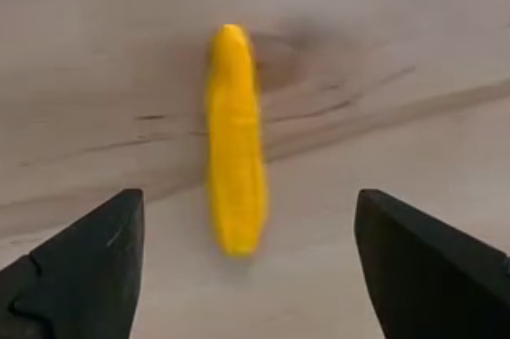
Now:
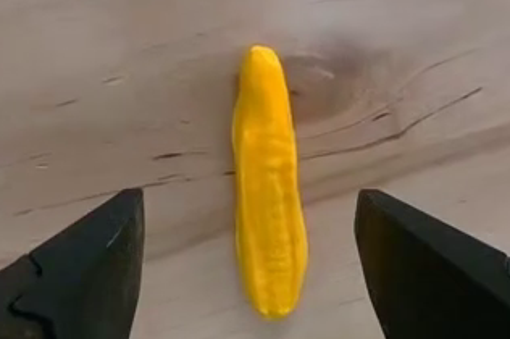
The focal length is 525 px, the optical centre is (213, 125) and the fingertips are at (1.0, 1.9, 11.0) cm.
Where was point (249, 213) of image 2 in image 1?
[218, 169]
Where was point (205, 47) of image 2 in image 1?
[182, 25]
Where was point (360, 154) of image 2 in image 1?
[314, 119]
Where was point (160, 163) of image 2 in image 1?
[141, 124]
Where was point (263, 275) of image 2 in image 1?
[230, 219]
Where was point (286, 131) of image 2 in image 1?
[251, 100]
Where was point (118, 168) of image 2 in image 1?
[105, 128]
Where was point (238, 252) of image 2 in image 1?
[208, 200]
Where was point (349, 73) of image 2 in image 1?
[307, 49]
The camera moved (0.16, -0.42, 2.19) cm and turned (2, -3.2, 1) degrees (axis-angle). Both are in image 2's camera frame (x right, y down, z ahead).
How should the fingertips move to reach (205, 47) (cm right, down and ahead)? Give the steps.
Same point in image 1: (182, 25)
Lens distortion: small
With the camera's turn undone = (182, 25) rotated by (-2, 3.2, -1) degrees = (210, 44)
Parallax in x = 210 - 205 = 5 px, too small to triangulate
Depth by eye ≈ 12.6 cm
Right of the camera = (x - centre x) × depth / focal length = (205 - 213) × 12.6 / 525 = -0.2 cm
Down from the camera = (y - centre y) × depth / focal length = (47 - 125) × 12.6 / 525 = -1.9 cm
Offset = (right, down, depth) - fingertips = (-0.2, -1.9, 12.6) - (1.0, 1.9, 11.0) = (-1.2, -3.8, 1.6) cm
Would the fingertips close on that exact spot? no
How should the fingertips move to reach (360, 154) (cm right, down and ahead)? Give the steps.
Same point in image 1: (314, 119)
Lens distortion: small
With the camera's turn undone = (314, 119) rotated by (-2, 3.2, -1) degrees = (345, 135)
Parallax in y = 135 - 154 = -19 px
Pixels from centre = 135 - 125 = 10 px
Depth = (focal length × move down - pixels from centre × move ahead) / parallax = (525 × (-0.42) - 10 × 2.19) / (-19) = (-220.5 - 21.9) / (-19) = -242.4 / (-19) = 12.8 cm
Right of the camera = (x - centre x) × depth / focal length = (360 - 213) × 12.8 / 525 = 3.6 cm
Down from the camera = (y - centre y) × depth / focal length = (154 - 125) × 12.8 / 525 = 0.7 cm
Offset = (right, down, depth) - fingertips = (3.6, 0.7, 12.8) - (1.0, 1.9, 11.0) = (2.6, -1.2, 1.8) cm
Would the fingertips close on that exact spot? no
